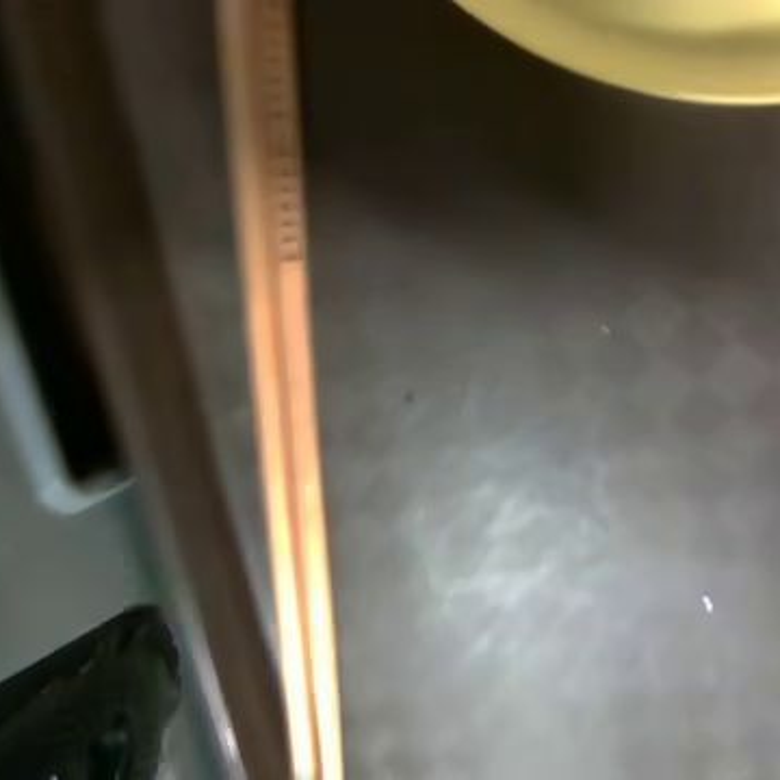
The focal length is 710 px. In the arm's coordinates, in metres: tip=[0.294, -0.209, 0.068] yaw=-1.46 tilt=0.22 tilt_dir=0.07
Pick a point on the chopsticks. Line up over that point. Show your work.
Chopsticks: pixel (280, 326)
Spot straight below the gripper: (469, 460)
Offset right in the picture ≈ -0.043 m
Offset up in the picture ≈ 0.032 m
Picture right, in the arm's axes = (cos(yaw), sin(yaw)) = (cos(-1.46), sin(-1.46)) = (0.111, -0.994)
Picture up, in the arm's axes = (-sin(yaw), cos(yaw)) = (0.994, 0.111)
Move = offset right × picture right + offset up × picture up = -0.043 × (0.111, -0.994) + 0.032 × (0.994, 0.111) = (0.027, 0.046) m
Goal = tip + move = (0.294, -0.209) + (0.027, 0.046) = (0.321, -0.163) m
Distance to move = √(0.027² + 0.046²) = 0.053 m
Lined up before the move (within 0.02 m)? 0.053 ≥ 0.02, so no
